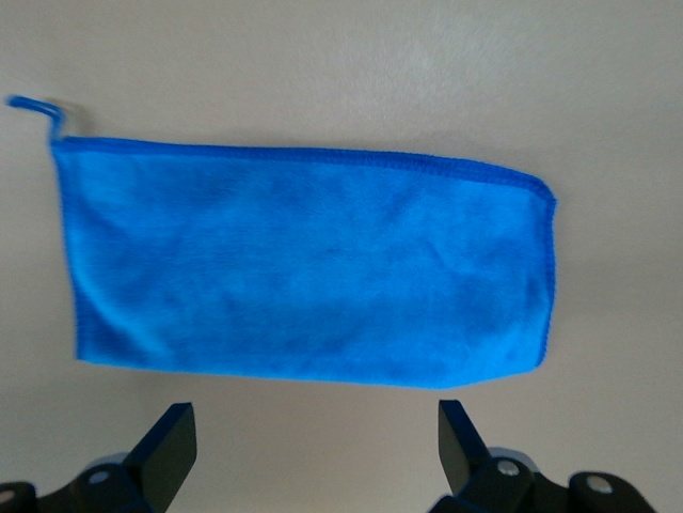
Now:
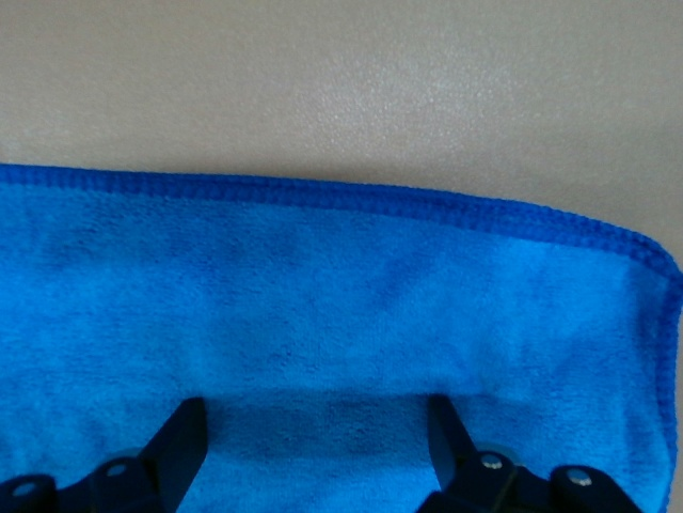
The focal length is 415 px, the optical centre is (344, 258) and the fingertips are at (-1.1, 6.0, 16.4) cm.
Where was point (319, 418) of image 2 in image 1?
[355, 287]
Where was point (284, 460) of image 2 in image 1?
[335, 312]
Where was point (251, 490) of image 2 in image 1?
[316, 331]
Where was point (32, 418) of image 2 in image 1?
[193, 288]
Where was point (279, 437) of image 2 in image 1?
[332, 299]
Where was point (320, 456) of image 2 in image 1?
[356, 310]
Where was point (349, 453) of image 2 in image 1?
[372, 308]
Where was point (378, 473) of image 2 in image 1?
[389, 321]
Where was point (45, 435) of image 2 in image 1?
[200, 299]
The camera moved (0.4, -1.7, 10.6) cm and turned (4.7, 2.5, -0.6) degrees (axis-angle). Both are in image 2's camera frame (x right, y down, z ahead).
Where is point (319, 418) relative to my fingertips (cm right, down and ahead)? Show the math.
Same point in image 1: (355, 287)
Lens distortion: small
Corrected for the turn = (355, 287) rotated by (-4.7, -2.5, 0.6) degrees = (336, 321)
Disparity in y = 321 - 418 = -97 px
Pixels from centre = 321 - 258 = 63 px
Depth = (focal length * move down - pixels from centre * move ahead) / disparity = (415 * (-1.7) - 63 * 10.6) / (-97) = (-705.5 - 667.8) / (-97) = -1373.3 / (-97) = 14.2 cm
Right of the camera = (x - centre x) * depth / focal length = (319 - 344) * 14.2 / 415 = -0.9 cm
Down from the camera = (y - centre y) * depth / focal length = (418 - 258) * 14.2 / 415 = 5.5 cm
From the fingertips = (right, down, depth) - fingertips = (-0.9, 5.5, 14.2) - (-1.1, 6.0, 16.4) = (0.2, -0.5, -2.2) cm
Between the fingers? yes
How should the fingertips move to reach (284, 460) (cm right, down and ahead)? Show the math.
Same point in image 1: (335, 312)
Lens distortion: small
Corrected for the turn = (335, 312) rotated by (-4.7, -2.5, 0.6) degrees = (316, 347)
Disparity in y = 347 - 460 = -113 px
Pixels from centre = 347 - 258 = 89 px
Depth = (focal length * move down - pixels from centre * move ahead) / disparity = (415 * (-1.7) - 89 * 10.6) / (-113) = (-705.5 - 943.4) / (-113) = -1648.9 / (-113) = 14.6 cm
Right of the camera = (x - centre x) * depth / focal length = (284 - 344) * 14.6 / 415 = -2.1 cm
Down from the camera = (y - centre y) * depth / focal length = (460 - 258) * 14.6 / 415 = 7.1 cm
From the fingertips = (right, down, depth) - fingertips = (-2.1, 7.1, 14.6) - (-1.1, 6.0, 16.4) = (-1.0, 1.1, -1.8) cm
Between the fingers? yes
